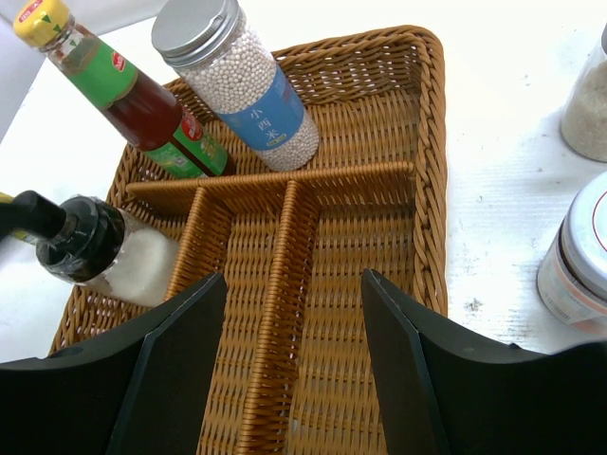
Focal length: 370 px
Question: distance camera the surface at [488, 326]
A. 23.7 centimeters B. 11.3 centimeters
Answer: A. 23.7 centimeters

Question: What distance is the surface at [224, 376] from the camera at?
A. 28.4 centimeters B. 19.6 centimeters
Answer: A. 28.4 centimeters

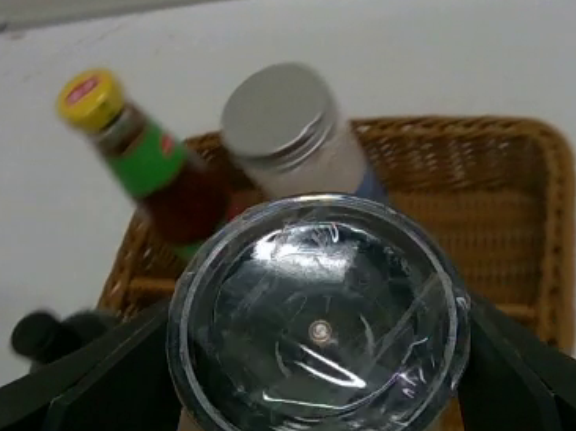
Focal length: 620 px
Question: distance camera the surface at [542, 169]
A. 35.5 centimeters B. 17.7 centimeters C. 25.0 centimeters
Answer: A. 35.5 centimeters

Question: What distance is the surface at [356, 331] from the camera at?
A. 12.5 centimeters B. 19.5 centimeters C. 5.1 centimeters D. 8.0 centimeters
Answer: A. 12.5 centimeters

